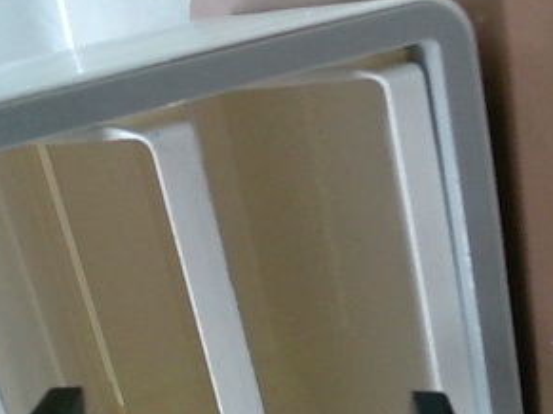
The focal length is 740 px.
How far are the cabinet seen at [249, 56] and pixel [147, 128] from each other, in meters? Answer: 0.032
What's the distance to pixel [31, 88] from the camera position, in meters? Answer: 0.186
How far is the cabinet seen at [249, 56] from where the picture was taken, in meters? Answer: 0.185
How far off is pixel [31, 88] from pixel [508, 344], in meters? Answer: 0.160
